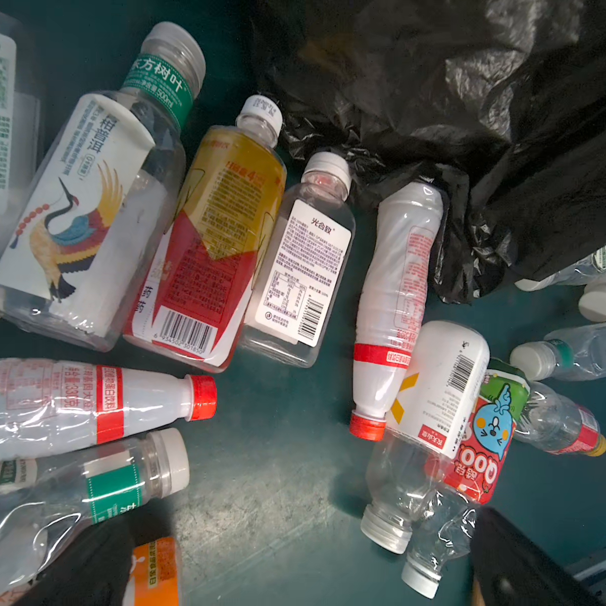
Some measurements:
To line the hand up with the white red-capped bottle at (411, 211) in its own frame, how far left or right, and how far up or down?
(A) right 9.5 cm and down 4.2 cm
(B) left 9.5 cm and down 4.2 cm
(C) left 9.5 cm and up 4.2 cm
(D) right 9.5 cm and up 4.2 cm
(D)
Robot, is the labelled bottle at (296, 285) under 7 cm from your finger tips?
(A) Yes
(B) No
(B)
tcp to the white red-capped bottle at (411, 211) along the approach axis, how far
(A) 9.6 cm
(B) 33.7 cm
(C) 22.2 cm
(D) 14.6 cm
(C)
